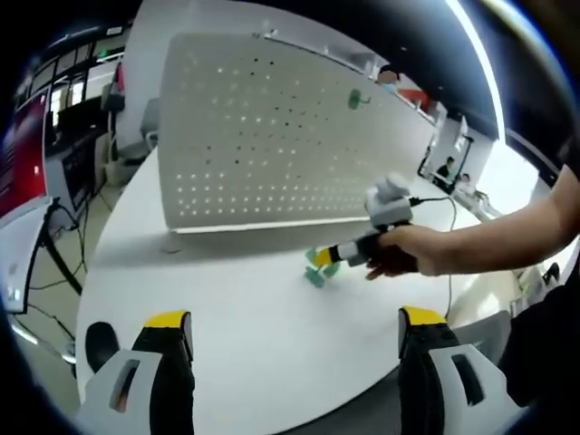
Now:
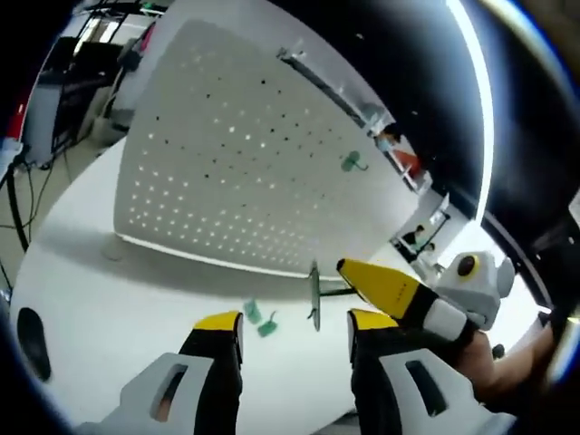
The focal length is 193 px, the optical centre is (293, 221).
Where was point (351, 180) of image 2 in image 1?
[363, 124]
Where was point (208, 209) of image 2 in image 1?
[247, 189]
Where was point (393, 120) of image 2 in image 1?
[387, 63]
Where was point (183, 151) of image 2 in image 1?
[210, 149]
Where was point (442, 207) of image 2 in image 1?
[463, 131]
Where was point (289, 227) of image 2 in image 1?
[321, 182]
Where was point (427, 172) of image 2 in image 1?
[438, 103]
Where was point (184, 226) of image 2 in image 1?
[231, 210]
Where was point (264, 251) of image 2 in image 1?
[307, 210]
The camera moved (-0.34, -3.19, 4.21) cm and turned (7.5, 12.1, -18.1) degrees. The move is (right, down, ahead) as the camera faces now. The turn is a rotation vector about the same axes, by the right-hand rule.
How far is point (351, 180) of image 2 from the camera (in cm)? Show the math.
Match in image 1: (363, 124)
Lens distortion: too large to triangulate
Estimated depth ≈ 36.0 cm
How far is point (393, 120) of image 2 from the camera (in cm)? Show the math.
Match in image 1: (387, 63)
Lens distortion: too large to triangulate
Estimated depth ≈ 308.8 cm
